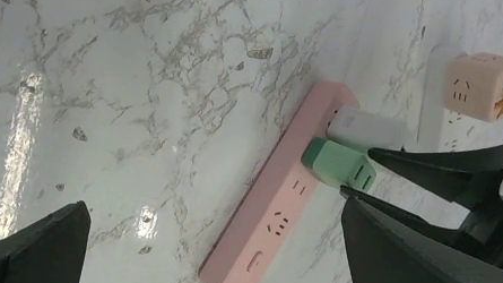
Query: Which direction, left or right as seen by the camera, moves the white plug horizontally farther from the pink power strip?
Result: right
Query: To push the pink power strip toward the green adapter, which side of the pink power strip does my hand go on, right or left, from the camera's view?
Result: left
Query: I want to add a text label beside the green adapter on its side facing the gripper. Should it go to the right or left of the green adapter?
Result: left
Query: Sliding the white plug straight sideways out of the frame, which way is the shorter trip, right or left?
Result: right
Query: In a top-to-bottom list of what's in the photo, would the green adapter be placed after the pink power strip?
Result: no
